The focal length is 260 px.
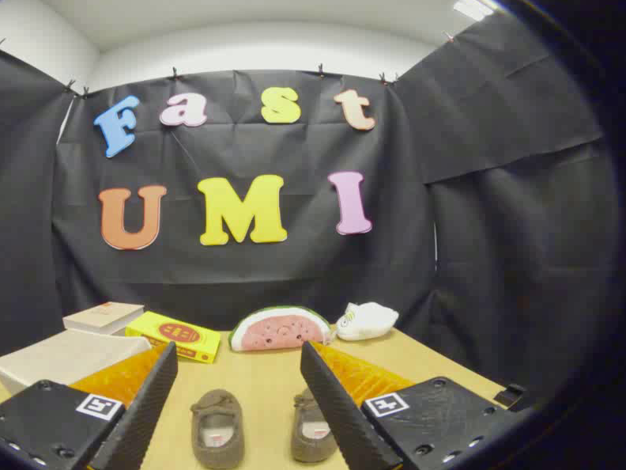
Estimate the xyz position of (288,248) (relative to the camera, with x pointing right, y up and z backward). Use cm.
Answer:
(-9.8, -6.3, -101.8)

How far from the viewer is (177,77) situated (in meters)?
1.016

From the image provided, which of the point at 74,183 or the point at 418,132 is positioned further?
the point at 418,132

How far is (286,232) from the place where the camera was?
1.029 meters

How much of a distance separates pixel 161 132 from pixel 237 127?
0.378 meters

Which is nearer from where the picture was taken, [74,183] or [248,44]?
[74,183]

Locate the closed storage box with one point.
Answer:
(65, 359)

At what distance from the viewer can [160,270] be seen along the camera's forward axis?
88.6cm

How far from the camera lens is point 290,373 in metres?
0.543

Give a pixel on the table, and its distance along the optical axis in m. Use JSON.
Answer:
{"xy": [270, 384], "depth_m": 0.477}

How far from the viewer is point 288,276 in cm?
100.2

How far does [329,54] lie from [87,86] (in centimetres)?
170.1

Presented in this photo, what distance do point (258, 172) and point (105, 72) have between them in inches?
60.60

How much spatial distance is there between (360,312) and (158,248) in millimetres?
821

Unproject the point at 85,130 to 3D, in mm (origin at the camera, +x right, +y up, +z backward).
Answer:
(-1209, 696, -868)

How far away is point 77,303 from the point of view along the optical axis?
0.738 meters

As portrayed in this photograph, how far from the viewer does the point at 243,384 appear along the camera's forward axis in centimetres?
46.7

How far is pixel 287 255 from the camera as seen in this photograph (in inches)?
39.87

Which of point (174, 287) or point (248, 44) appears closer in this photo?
point (174, 287)
